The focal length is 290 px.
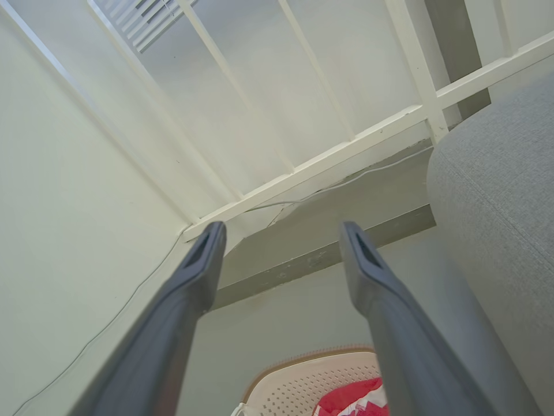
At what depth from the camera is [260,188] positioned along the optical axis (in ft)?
2.86

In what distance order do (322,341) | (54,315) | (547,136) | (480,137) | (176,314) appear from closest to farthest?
(176,314), (547,136), (480,137), (322,341), (54,315)

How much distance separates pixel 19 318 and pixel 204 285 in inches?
39.70

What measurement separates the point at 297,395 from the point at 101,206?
0.75 metres

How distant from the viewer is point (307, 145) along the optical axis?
3.350ft

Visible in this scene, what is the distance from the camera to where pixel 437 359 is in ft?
0.20

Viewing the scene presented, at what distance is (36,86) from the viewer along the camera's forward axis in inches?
28.95

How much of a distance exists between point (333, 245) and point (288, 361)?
1.153ft

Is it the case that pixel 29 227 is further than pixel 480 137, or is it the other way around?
pixel 29 227

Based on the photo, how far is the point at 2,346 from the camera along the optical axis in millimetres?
732

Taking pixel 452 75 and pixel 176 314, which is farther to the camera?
pixel 452 75

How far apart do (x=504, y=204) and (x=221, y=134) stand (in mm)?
896

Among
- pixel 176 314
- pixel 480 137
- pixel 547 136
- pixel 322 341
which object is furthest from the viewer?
pixel 322 341

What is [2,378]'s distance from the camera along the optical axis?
73.4cm

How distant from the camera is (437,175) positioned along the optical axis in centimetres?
40.5

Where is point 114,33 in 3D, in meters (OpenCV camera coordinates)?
(-0.407, -0.438, 0.683)

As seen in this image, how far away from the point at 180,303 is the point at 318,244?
74.2cm

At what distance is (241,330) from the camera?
0.82 m

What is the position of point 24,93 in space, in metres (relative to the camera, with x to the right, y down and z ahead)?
(-0.681, -0.310, 0.722)

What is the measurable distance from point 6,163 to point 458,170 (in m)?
1.01

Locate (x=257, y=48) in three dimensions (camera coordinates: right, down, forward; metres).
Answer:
(-0.061, -0.495, 0.866)

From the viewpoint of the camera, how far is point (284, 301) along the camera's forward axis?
807 mm
